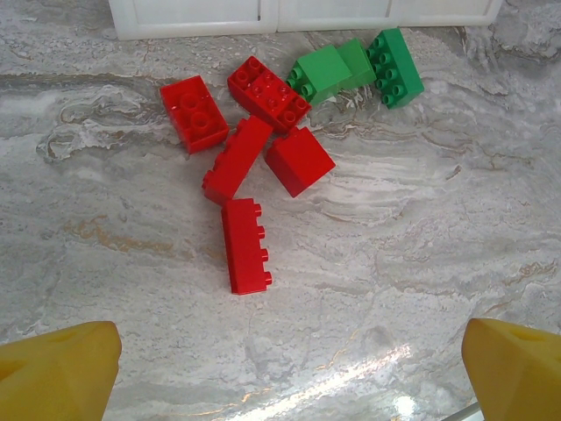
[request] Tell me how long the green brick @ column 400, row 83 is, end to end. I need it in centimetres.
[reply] 6.5 cm
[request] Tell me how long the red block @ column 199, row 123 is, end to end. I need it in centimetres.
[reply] 5.1 cm
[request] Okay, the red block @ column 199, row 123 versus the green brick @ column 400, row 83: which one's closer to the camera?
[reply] The red block
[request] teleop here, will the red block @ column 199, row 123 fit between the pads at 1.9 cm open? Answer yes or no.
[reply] No
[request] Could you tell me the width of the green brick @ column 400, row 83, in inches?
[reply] 1.3 in
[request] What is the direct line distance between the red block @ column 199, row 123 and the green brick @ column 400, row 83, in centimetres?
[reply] 17.9 cm
